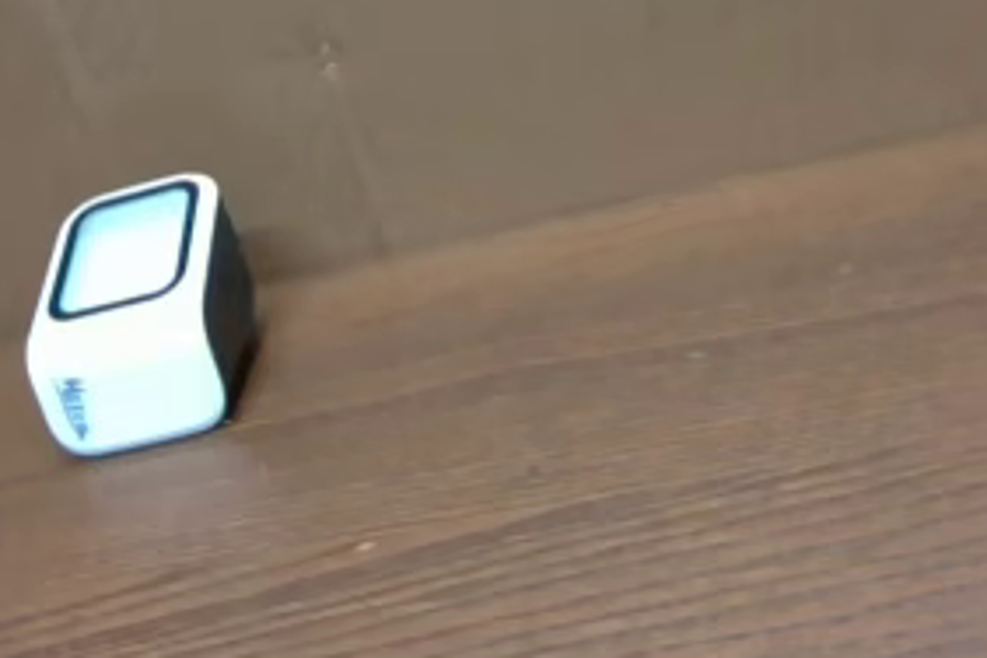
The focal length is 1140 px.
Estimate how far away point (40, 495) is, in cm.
53.3
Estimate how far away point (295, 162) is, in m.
0.653
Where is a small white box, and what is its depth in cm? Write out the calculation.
Location: (148, 327)
Edges: (28, 340), (250, 290)
Size in the image = sqrt((250 - 28)^2 + (340 - 290)^2) = 228 px
True size: about 11.1 cm
Distance from the camera = focal length * true size / size in the image = 1140 * 11.1 / 228 = 55.5 cm
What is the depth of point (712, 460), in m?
0.418
